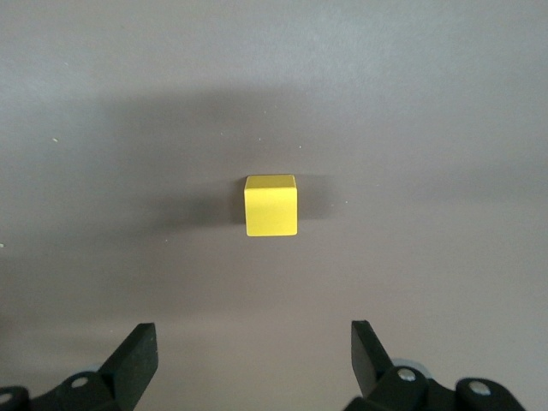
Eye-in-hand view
Q: For this frame, decide whether the end effector is aligned with the yellow block located at (269, 194) to within 2.3 cm. True or false?
A: false
Q: Project the fingertip-to-yellow block located at (269, 194) vector onto the approach axis: how long is it?
A: It's 16.0 cm.
